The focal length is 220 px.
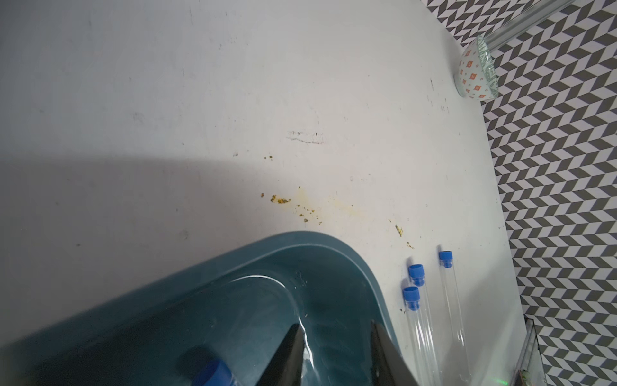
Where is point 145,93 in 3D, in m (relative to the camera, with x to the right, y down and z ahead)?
(-0.096, -0.056, 0.116)

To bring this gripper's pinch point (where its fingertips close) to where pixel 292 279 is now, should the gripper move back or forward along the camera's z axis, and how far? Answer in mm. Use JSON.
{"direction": "forward", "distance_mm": 50}

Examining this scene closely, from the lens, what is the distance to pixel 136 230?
103 millimetres

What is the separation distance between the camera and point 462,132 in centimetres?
45.1

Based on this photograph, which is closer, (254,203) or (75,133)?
(75,133)

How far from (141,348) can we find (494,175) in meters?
0.748

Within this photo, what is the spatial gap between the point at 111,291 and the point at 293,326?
8.2 cm

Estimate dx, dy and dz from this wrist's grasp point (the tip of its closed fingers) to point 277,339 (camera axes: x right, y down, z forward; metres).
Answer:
(-0.030, 0.031, 0.044)

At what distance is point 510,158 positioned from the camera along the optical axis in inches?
23.47

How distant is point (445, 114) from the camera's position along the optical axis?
401 mm

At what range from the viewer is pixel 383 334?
8.3cm

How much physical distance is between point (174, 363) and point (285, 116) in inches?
6.29

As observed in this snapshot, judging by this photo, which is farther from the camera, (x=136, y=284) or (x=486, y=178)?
(x=486, y=178)

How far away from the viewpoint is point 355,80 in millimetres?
239

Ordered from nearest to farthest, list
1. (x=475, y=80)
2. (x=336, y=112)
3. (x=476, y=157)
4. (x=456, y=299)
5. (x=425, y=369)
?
(x=336, y=112)
(x=425, y=369)
(x=456, y=299)
(x=475, y=80)
(x=476, y=157)

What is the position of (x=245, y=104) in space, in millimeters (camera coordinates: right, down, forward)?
(-56, -66, 152)

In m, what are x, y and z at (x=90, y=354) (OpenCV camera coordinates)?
(-0.095, 0.057, 0.087)

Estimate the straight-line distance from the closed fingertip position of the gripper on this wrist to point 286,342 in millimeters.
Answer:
23

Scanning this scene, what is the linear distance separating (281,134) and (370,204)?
0.109m

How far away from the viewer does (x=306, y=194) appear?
173mm

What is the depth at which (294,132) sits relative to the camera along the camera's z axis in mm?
176

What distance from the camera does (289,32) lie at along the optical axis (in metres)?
0.190

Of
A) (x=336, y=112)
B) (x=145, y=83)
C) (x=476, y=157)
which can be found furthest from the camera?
(x=476, y=157)

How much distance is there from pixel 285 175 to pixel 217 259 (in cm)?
10.0

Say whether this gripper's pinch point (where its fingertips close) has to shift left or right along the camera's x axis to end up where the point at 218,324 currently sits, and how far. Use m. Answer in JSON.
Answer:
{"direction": "left", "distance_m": 0.058}

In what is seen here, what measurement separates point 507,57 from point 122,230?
84.6 centimetres
